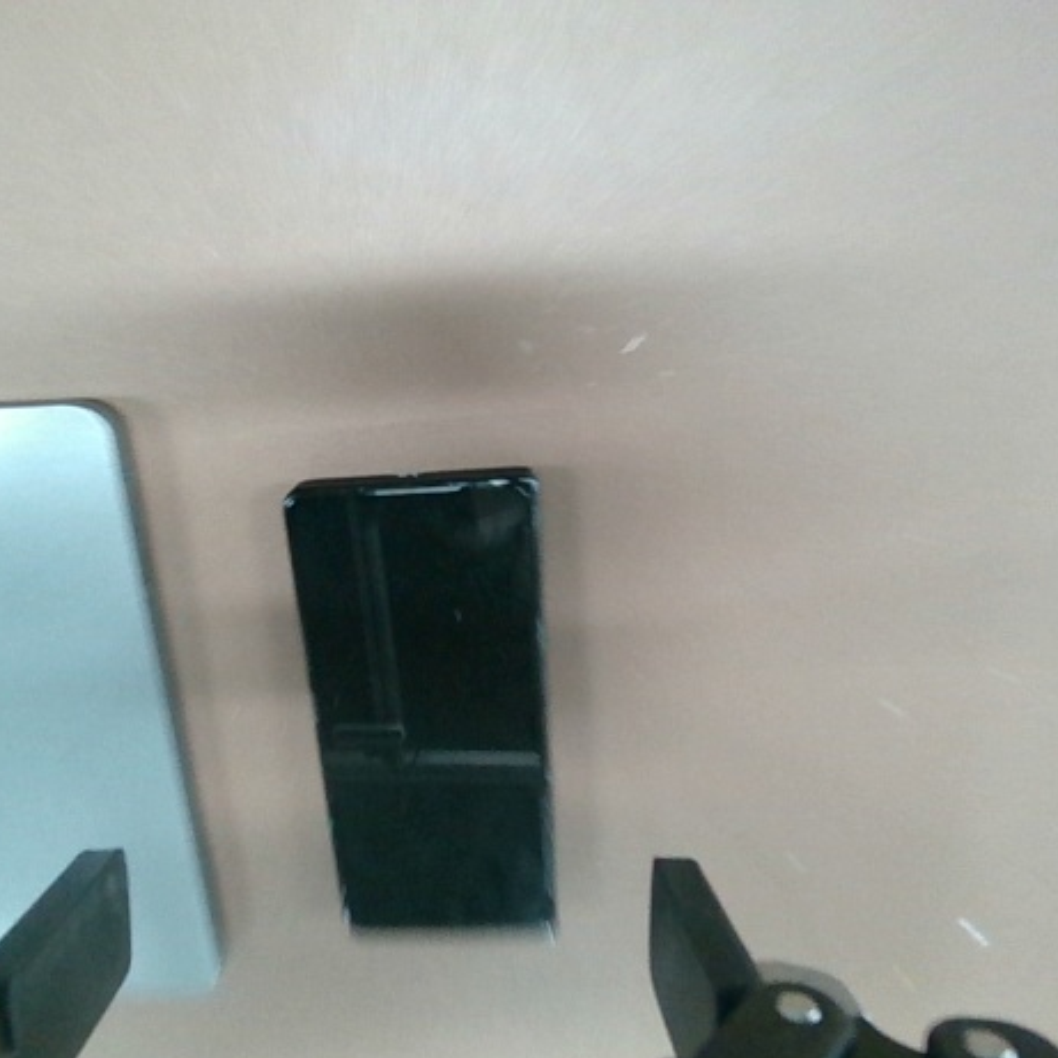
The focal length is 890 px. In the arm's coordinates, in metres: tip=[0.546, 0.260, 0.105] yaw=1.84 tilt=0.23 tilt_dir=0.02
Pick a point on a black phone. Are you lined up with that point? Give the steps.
Black phone: at (421, 701)
Going straight down, the gripper lands at: (435, 648)
Gap right in the image ≈ -0.004 m
Gap up in the image ≈ -0.018 m
Image right, in the arm's axes = (cos(yaw), sin(yaw)) = (cos(1.84), sin(1.84)) = (-0.266, 0.964)
Image up, in the arm's axes = (-sin(yaw), cos(yaw)) = (-0.964, -0.266)
Move = gap right * image right + gap up * image up = -0.004 * (-0.266, 0.964) + (-0.018) * (-0.964, -0.266) = (0.018, 0.001) m
Goal = tip + move = (0.546, 0.260) + (0.018, 0.001) = (0.564, 0.261) m
Length of the move = sqrt(0.018^2 + 0.001^2) = 0.018 m
Lined up (within 0.02 m)? 0.018 < 0.02, so yes
